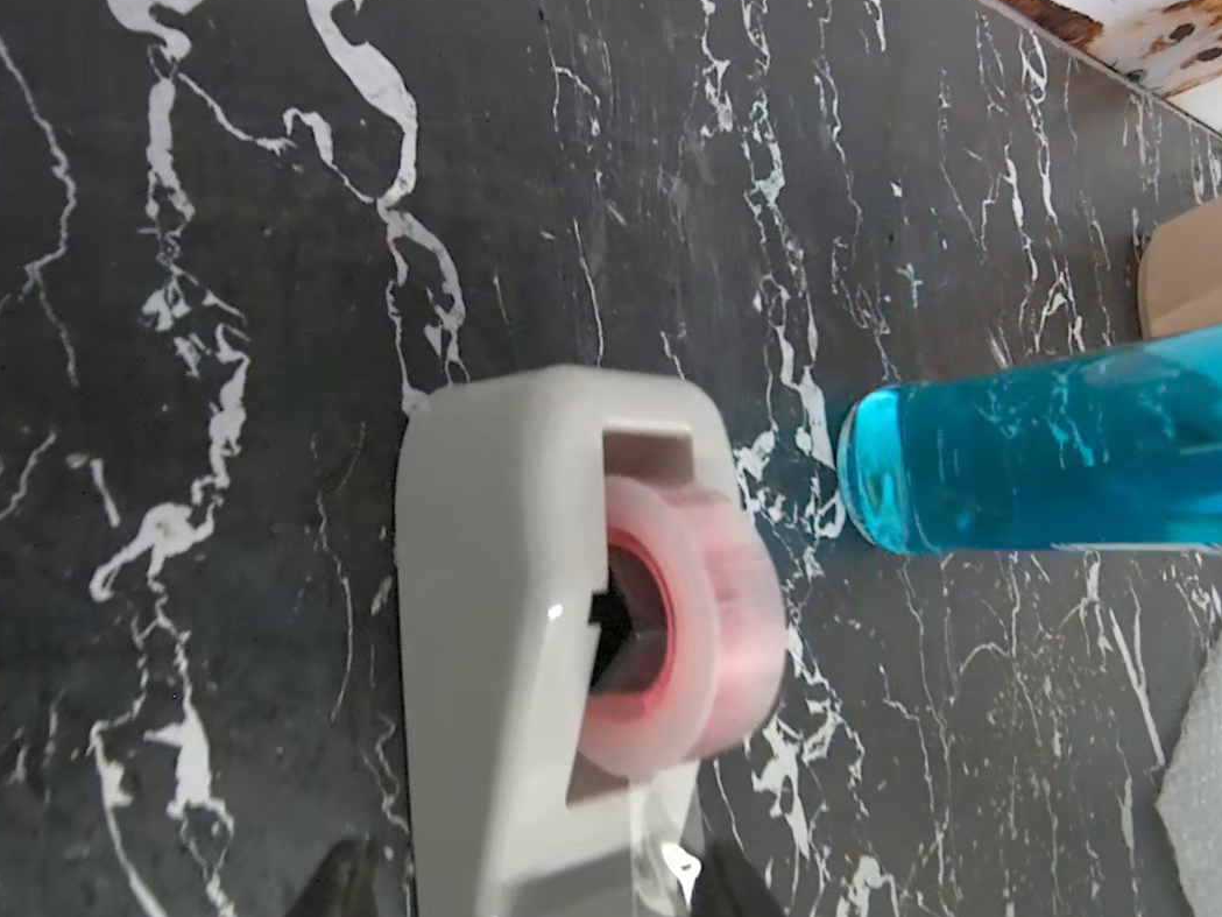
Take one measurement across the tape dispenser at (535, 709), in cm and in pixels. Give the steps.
Real size: about 7.2 cm
Edges: (404, 717), (774, 697)
Size in pixels = sqrt((774 - 404)^2 + (717 - 697)^2) = 371 px
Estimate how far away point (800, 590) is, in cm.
24.0
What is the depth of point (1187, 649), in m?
0.401
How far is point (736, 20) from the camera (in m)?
0.253
